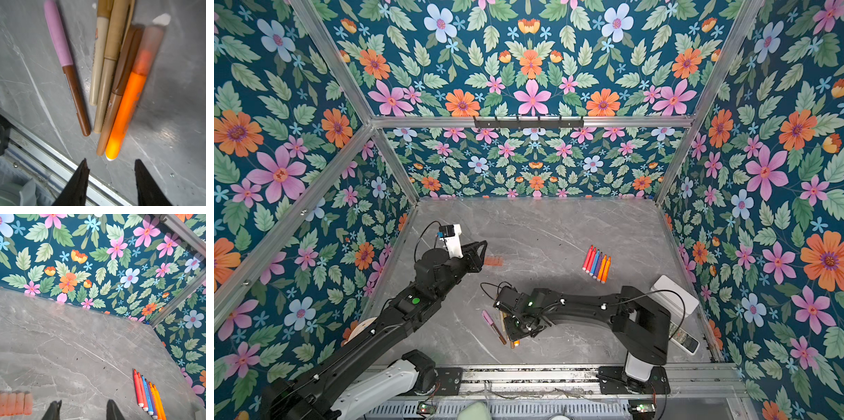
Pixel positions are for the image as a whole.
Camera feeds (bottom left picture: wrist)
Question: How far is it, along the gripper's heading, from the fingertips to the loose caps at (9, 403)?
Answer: about 12.8 cm

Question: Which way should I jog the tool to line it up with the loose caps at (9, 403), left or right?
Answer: left

